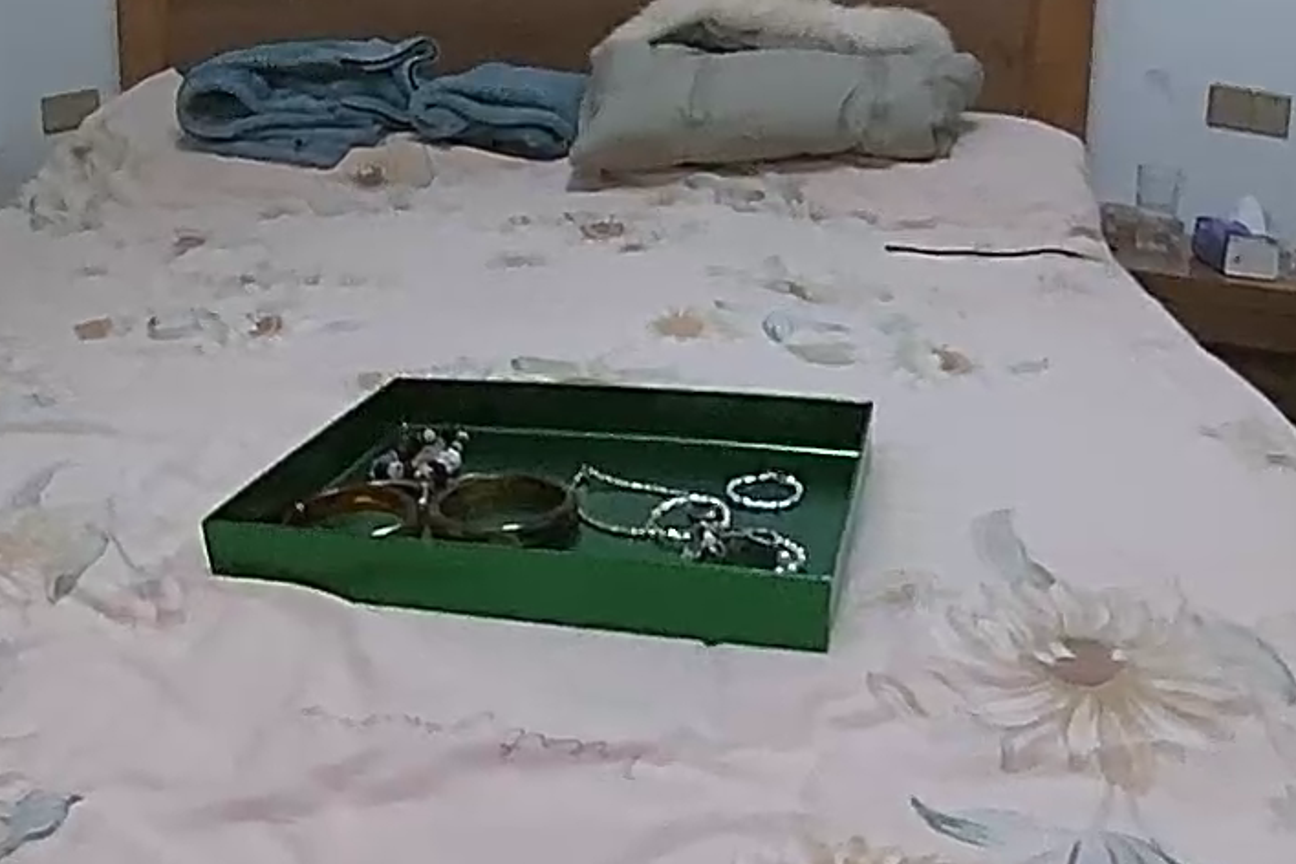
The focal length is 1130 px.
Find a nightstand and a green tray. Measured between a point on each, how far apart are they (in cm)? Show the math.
Nightstand: at (1273, 295), depth ≈ 156.5 cm
Green tray: at (513, 592), depth ≈ 47.1 cm
Difference across the image ≈ 101.6 cm
Depth difference = 156.5 - 47.1 = 109.4 cm
Distance = √(difference across the image² + depth difference²) = √(101.6² + 109.4²) = 149.3 cm
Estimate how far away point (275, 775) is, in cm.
37.3
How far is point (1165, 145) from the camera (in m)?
1.826
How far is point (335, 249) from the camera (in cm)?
116.5
